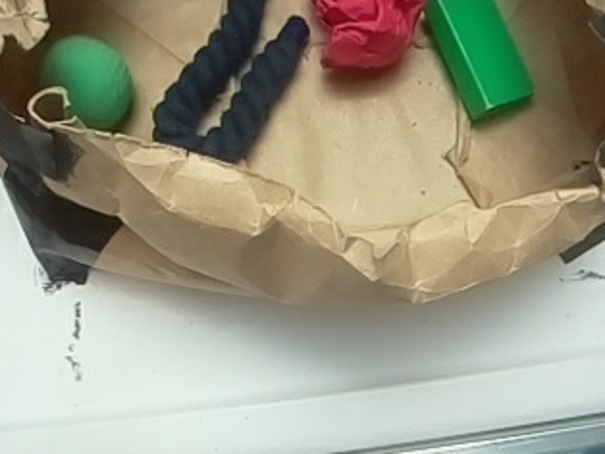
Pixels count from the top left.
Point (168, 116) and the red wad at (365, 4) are 3.8 inches apart.
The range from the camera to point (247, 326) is 11.4 inches.
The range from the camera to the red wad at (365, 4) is 10.6 inches.
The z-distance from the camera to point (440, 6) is 11.5 inches.
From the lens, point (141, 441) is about 11.1 inches away.
